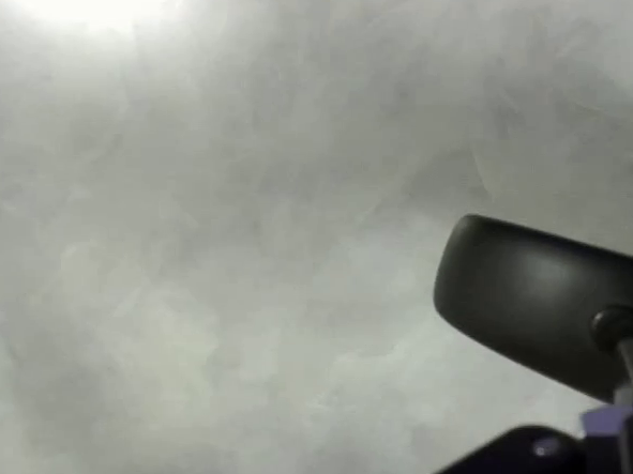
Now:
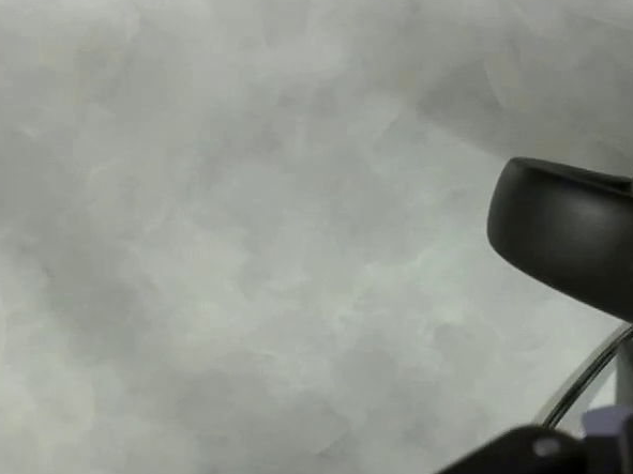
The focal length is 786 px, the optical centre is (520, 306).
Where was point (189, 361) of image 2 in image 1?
[147, 454]
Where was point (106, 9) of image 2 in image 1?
[100, 91]
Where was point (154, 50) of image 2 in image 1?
[143, 131]
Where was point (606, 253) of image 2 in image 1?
[560, 308]
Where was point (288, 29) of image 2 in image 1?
[277, 113]
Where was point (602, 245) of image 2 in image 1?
[556, 300]
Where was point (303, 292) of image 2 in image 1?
[273, 383]
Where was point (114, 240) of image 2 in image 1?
[82, 322]
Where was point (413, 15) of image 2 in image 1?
[403, 101]
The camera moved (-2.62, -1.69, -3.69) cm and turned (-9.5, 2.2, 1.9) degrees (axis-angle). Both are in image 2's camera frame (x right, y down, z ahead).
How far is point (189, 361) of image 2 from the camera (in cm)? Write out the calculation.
Same point in image 1: (147, 454)
Lens distortion: small
With the camera's turn undone = (147, 454) rotated by (9.5, -2.2, -1.9) degrees = (120, 336)
Disparity in x = 120 - 189 = -69 px
Pixels from centre = 120 - 520 = -400 px
Depth = (focal length × move right - pixels from centre × move ahead) / disparity = (786 × (-2.62) - (-400) × (-3.69)) / (-69) = (-2059.32 - 1476) / (-69) = -3535.32 / (-69) = 51.2 cm
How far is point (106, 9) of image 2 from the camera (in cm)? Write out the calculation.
Same point in image 1: (100, 91)
Lens distortion: small
With the camera's turn undone = (100, 91) rotated by (9.5, -2.2, -1.9) degrees = (23, -48)
Disparity in x = 23 - 106 = -83 px
Pixels from centre = 23 - 520 = -497 px
Depth = (focal length × move right - pixels from centre × move ahead) / disparity = (786 × (-2.62) - (-497) × (-3.69)) / (-83) = (-2059.32 - 1833.93) / (-83) = -3893.25 / (-83) = 46.9 cm
